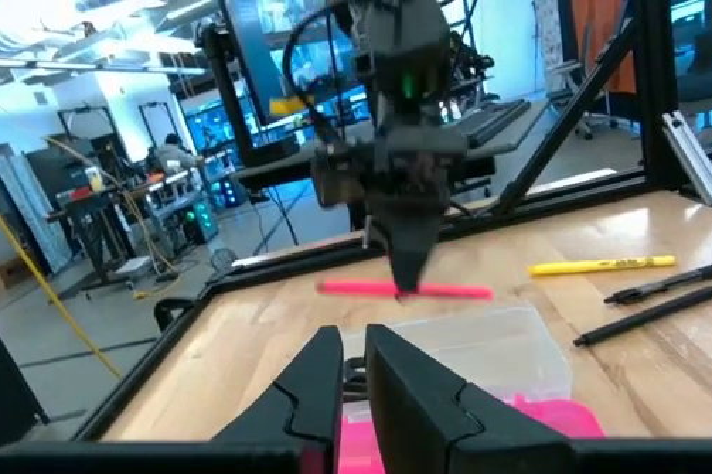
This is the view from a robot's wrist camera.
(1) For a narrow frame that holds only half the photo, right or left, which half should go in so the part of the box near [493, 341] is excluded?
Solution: left
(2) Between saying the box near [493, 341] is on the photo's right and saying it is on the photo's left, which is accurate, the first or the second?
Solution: the first
